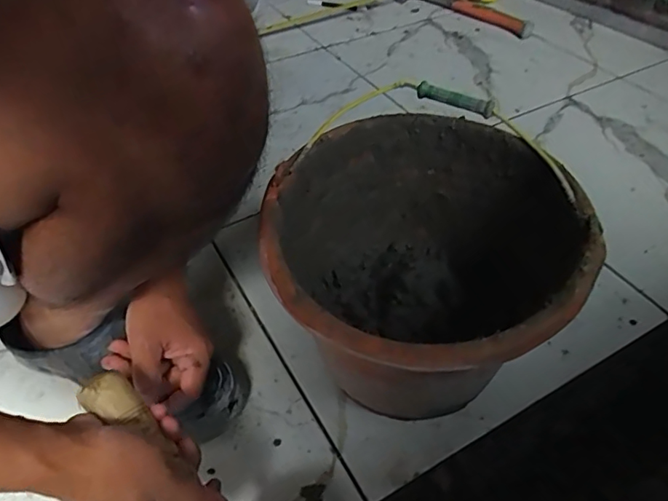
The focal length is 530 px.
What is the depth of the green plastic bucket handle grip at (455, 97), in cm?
52.6
